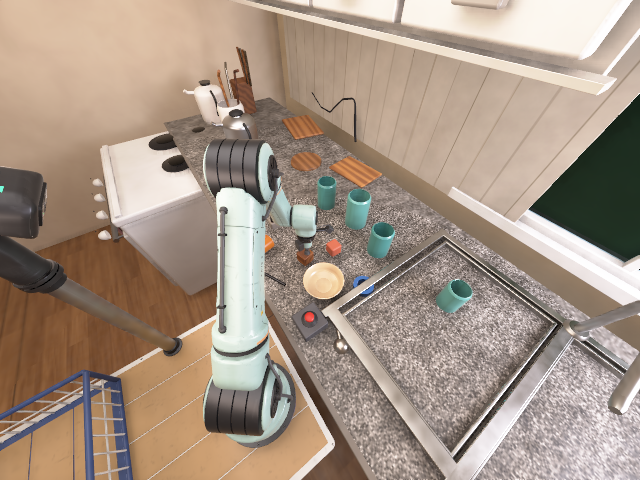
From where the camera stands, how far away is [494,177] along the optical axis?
3.315 feet

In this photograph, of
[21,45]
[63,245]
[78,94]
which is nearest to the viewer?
[21,45]

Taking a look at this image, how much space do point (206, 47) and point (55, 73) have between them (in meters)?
1.017

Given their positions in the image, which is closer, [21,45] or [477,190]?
[477,190]

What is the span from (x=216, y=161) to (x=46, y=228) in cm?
284.1

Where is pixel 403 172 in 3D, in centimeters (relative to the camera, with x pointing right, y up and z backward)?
(58.6, 47.4, -160.1)

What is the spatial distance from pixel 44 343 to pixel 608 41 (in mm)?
2972

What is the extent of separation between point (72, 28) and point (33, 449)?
7.349ft

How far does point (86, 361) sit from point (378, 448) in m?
1.966

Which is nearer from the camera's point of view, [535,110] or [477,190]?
[535,110]

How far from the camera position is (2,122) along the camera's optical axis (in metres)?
1.525

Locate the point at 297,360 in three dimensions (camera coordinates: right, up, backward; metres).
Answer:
(-0.150, -0.805, -1.522)

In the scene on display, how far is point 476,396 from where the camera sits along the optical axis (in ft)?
2.139

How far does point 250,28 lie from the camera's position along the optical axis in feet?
6.394

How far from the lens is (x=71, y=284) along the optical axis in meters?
0.382

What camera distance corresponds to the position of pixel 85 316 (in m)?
1.711

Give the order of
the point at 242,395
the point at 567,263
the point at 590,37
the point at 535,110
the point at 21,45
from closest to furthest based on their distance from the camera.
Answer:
the point at 242,395, the point at 590,37, the point at 535,110, the point at 567,263, the point at 21,45

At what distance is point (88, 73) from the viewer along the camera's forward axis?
5.253 ft

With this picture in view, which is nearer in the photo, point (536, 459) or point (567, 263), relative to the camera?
point (536, 459)

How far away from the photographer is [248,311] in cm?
37.0

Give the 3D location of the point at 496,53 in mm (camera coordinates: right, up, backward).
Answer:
(439, 464, -567)

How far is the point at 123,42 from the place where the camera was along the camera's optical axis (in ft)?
5.256

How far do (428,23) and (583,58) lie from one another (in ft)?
1.217
